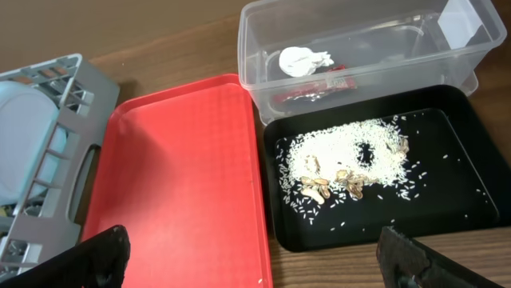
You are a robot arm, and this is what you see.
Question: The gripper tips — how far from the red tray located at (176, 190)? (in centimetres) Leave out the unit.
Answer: 35.3

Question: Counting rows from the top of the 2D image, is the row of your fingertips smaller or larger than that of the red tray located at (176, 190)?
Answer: larger

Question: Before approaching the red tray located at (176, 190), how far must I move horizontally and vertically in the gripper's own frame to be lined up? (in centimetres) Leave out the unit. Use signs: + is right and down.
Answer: (-12.6, 17.4)

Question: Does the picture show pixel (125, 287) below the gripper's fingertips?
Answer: yes

